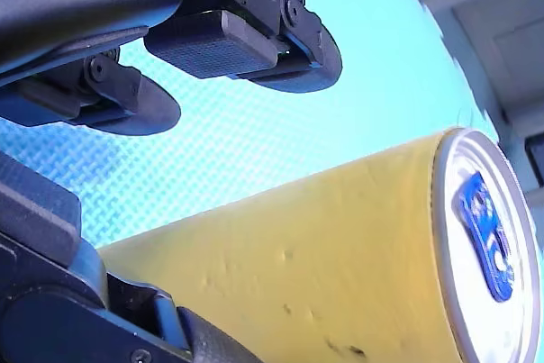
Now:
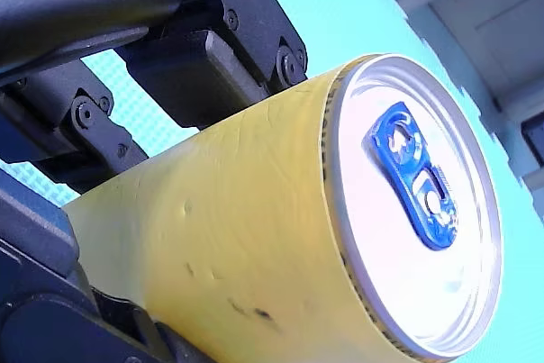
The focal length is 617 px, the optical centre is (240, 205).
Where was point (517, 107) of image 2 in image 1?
[523, 122]
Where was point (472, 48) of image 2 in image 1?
[488, 58]
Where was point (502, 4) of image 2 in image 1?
[523, 20]
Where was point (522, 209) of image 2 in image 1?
hidden
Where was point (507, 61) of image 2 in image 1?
[520, 76]
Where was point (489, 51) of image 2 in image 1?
[504, 64]
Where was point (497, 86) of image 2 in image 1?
[507, 99]
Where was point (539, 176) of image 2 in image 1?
[538, 196]
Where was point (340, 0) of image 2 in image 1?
[382, 8]
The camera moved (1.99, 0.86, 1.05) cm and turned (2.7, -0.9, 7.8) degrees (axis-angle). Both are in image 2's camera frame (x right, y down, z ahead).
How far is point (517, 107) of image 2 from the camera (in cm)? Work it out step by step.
In image 1: (523, 122)
Lens distortion: too large to triangulate
Depth ≈ 229.0 cm
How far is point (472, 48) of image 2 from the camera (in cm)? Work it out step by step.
In image 1: (488, 58)
Lens distortion: too large to triangulate
Depth ≈ 222.1 cm
